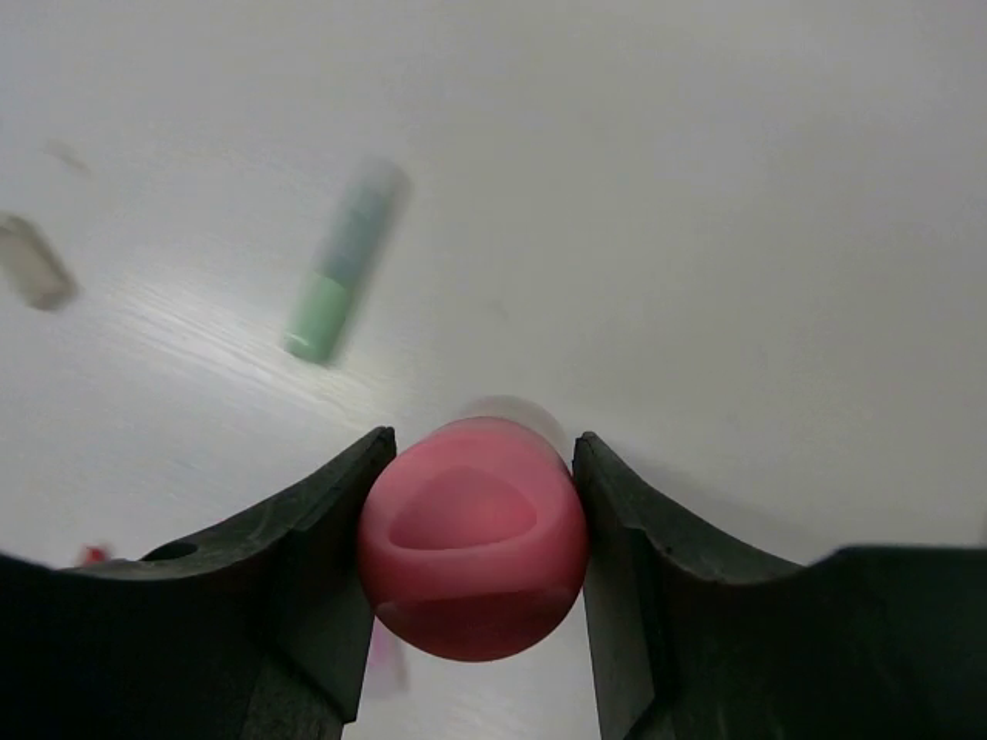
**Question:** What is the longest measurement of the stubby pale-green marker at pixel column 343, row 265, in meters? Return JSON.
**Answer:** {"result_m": 0.12}

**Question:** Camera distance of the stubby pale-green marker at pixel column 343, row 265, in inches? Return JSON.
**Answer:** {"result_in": 13}

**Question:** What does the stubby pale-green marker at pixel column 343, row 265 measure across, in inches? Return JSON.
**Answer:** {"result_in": 1}

